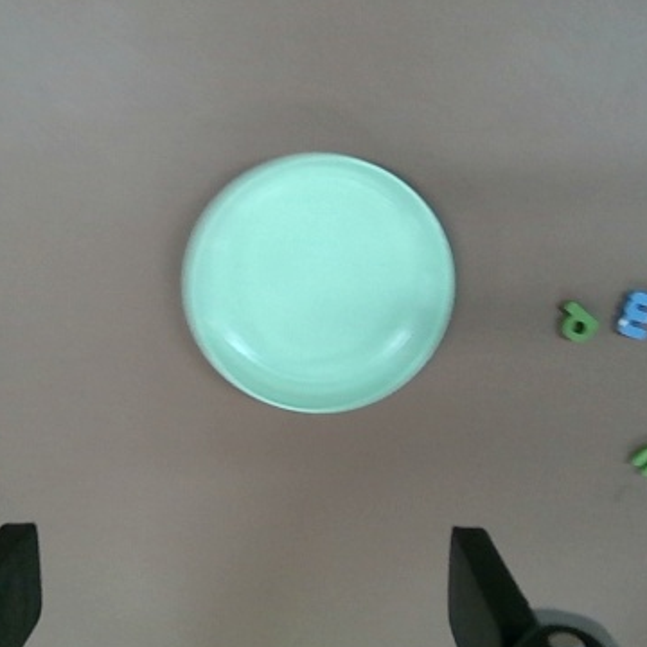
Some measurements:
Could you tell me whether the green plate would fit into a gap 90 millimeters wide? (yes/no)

no

